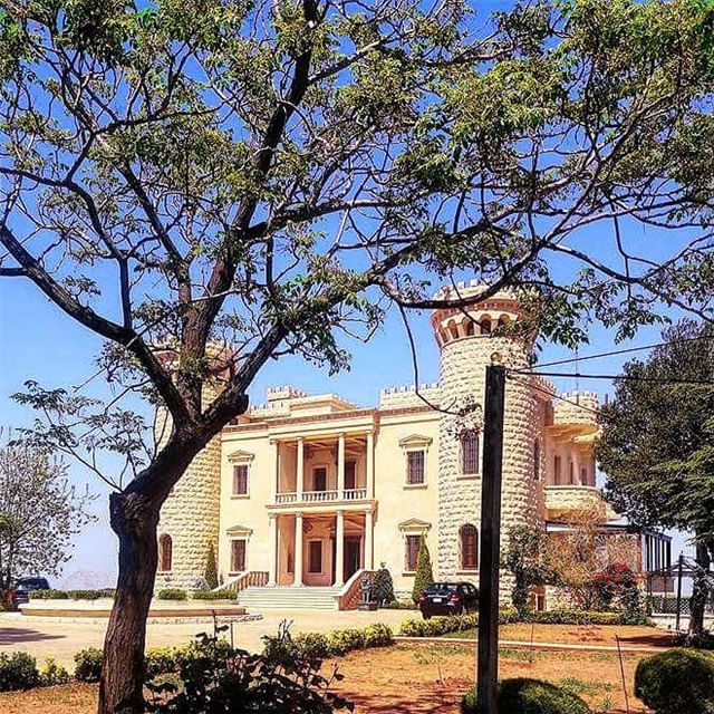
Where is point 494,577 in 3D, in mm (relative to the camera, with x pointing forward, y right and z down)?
(8039, 1114, 1782)

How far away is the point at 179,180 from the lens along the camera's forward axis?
35.4 feet

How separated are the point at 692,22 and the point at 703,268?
313cm

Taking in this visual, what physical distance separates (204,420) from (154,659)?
5.62 meters

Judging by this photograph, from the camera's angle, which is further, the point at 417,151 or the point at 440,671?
the point at 440,671

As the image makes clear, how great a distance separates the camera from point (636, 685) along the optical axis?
11312mm

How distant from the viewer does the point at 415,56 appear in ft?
33.4

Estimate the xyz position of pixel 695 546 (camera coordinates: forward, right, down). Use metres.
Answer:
(20.95, 7.14, 3.99)

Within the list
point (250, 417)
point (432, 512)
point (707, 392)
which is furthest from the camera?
point (250, 417)

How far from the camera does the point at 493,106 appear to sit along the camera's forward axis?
834 cm

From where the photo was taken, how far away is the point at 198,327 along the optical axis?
10.3 meters

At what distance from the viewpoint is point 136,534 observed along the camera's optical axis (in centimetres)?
941

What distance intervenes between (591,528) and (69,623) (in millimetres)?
16047

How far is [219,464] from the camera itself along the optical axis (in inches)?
1734

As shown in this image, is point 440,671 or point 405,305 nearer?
point 405,305

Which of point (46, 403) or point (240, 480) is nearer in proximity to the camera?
point (46, 403)

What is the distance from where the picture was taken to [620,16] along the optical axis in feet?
27.8

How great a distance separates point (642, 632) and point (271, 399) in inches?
938

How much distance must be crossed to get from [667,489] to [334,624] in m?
10.3

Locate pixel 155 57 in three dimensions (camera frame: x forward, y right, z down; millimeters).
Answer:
(9891, -2004, -2980)

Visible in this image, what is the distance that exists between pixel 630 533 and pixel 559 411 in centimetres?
786

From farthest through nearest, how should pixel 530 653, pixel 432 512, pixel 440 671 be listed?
pixel 432 512
pixel 530 653
pixel 440 671

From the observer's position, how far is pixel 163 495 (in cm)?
961
